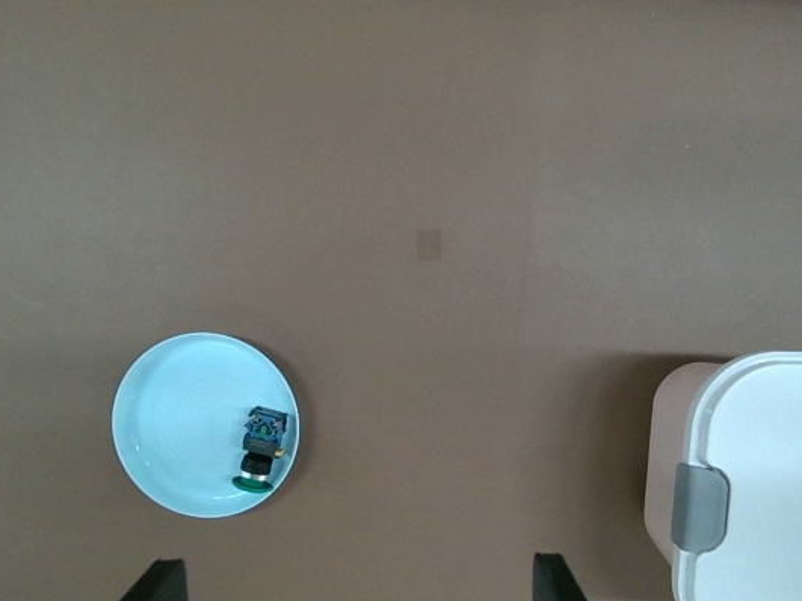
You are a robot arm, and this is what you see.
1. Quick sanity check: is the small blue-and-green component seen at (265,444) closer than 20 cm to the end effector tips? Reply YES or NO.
NO.
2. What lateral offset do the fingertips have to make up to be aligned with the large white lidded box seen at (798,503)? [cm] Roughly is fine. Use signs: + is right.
31
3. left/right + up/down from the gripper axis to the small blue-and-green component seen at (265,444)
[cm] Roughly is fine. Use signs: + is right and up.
(-12, -7)
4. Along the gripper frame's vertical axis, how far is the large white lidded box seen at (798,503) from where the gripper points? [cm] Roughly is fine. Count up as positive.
-8
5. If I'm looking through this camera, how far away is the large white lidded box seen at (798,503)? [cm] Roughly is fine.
43
